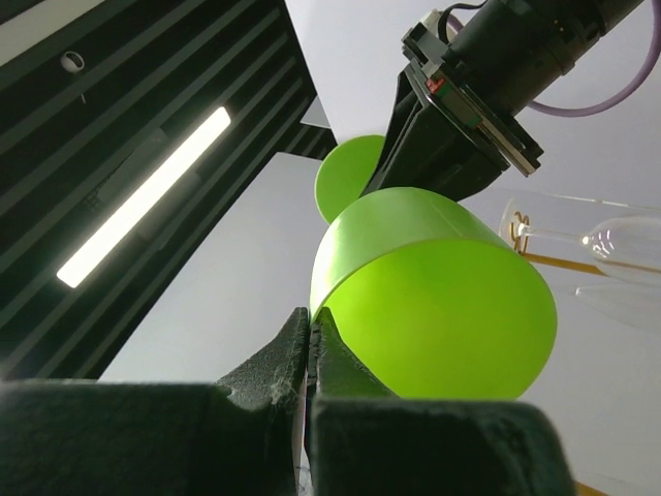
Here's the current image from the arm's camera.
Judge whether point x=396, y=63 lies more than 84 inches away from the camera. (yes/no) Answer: no
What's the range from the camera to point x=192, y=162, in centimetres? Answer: 213.9 centimetres
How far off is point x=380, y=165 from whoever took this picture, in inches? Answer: 9.9 inches
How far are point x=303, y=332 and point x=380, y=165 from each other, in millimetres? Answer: 159 millimetres
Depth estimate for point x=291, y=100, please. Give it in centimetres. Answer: 292.1 centimetres
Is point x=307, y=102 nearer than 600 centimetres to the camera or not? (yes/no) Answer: yes
